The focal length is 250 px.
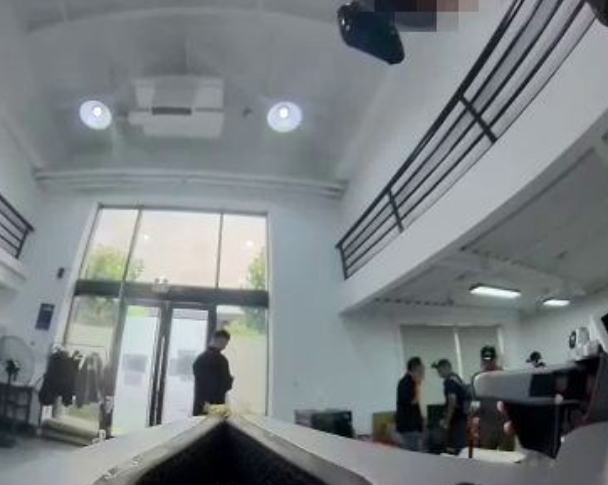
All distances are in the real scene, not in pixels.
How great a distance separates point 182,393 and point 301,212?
12.425 feet

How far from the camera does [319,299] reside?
418.1 cm

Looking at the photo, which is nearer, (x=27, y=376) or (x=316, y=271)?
(x=27, y=376)

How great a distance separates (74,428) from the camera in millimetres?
1886

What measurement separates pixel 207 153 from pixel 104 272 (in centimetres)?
300.3

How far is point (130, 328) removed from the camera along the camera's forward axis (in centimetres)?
307.0

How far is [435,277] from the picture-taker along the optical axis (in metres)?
3.726

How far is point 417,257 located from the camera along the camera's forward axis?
2.882 meters

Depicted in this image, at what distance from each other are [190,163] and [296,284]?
9.833 feet

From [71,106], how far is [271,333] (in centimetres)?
538.0

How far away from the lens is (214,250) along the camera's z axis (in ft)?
13.964

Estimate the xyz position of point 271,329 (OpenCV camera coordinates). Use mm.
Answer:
(-447, 1298, 3662)

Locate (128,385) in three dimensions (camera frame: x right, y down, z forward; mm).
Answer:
(-2410, 2025, 2647)

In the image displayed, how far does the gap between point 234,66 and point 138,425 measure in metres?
5.615

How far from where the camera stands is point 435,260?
109.81 inches

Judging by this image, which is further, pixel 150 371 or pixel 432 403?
pixel 432 403

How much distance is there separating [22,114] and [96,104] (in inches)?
60.95

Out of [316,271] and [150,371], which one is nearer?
[150,371]

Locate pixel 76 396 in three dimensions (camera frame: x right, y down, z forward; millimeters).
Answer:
(-2759, 1912, 1941)

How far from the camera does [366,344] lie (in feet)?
13.359

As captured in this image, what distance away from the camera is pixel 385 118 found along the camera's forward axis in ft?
12.830
